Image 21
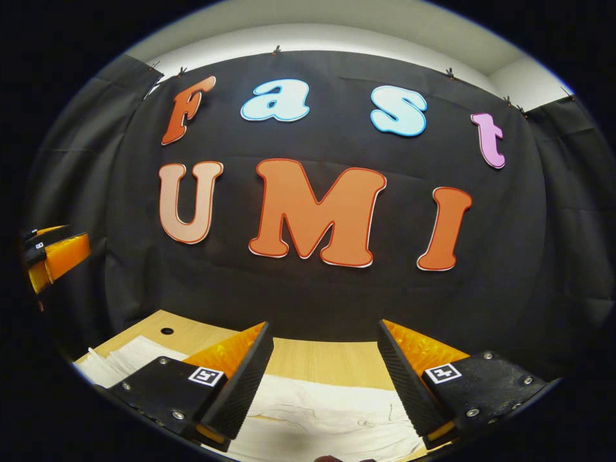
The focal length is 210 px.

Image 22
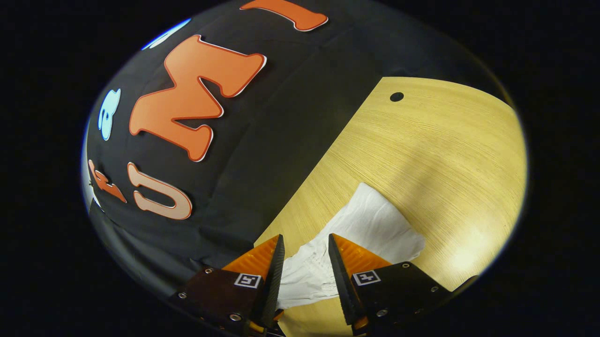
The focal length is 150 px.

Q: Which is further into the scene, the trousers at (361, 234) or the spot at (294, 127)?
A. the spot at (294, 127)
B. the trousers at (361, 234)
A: A
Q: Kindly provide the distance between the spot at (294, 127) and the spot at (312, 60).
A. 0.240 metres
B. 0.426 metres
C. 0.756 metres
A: A
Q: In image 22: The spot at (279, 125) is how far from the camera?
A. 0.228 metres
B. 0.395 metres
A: B
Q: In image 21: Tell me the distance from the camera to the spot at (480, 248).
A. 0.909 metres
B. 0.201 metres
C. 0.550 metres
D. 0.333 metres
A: C
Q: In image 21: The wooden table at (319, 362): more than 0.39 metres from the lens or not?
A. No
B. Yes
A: B
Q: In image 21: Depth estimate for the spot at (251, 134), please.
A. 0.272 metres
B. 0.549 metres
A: B
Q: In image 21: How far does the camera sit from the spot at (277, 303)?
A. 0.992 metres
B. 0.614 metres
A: B
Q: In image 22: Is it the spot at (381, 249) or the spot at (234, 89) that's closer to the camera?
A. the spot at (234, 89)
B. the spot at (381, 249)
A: B
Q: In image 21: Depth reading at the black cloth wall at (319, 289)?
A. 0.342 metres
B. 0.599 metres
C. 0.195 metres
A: B
